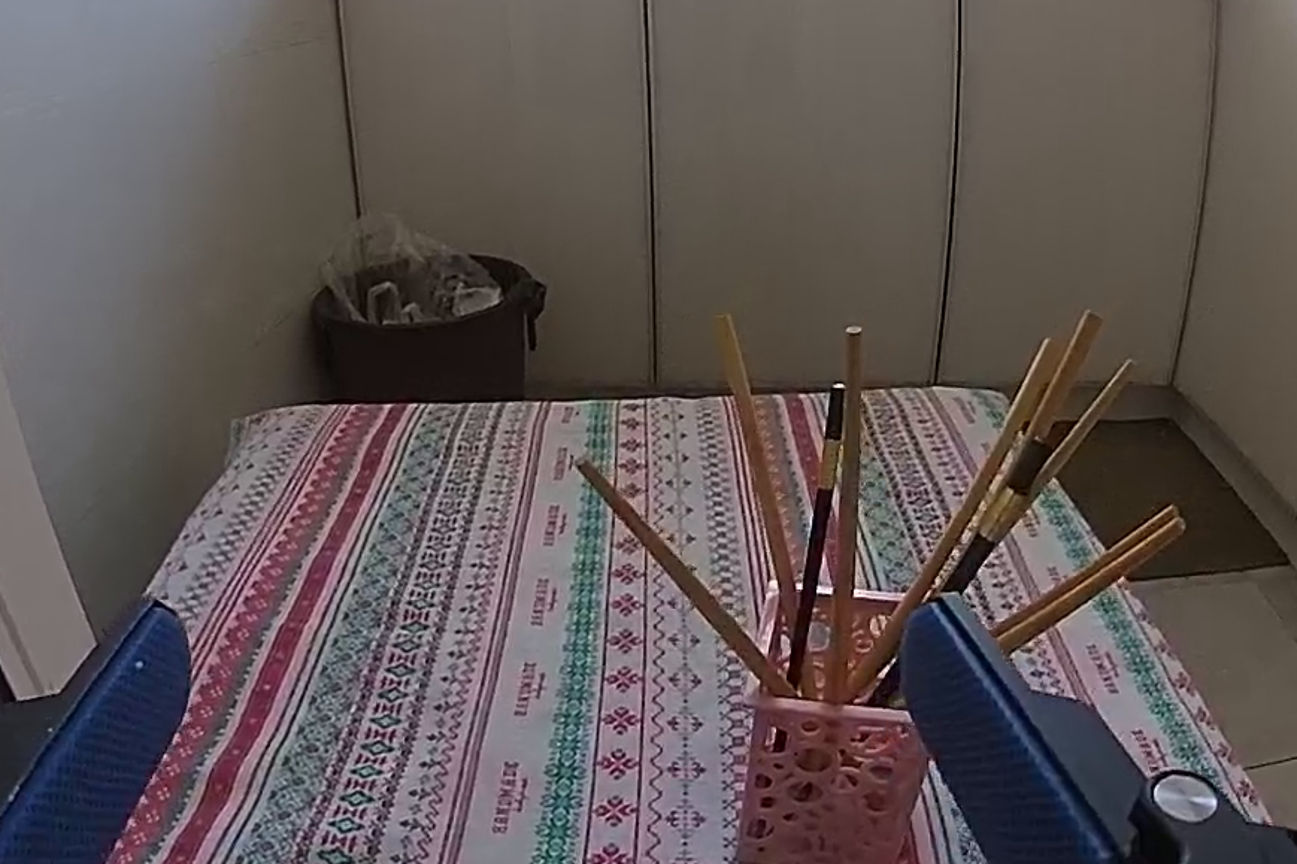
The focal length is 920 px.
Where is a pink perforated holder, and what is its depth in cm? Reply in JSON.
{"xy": [836, 779], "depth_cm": 30.7}
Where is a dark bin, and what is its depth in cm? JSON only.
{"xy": [472, 355], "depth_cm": 102.3}
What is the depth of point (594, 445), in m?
0.662
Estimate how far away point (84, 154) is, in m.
0.630
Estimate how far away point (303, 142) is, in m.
1.057
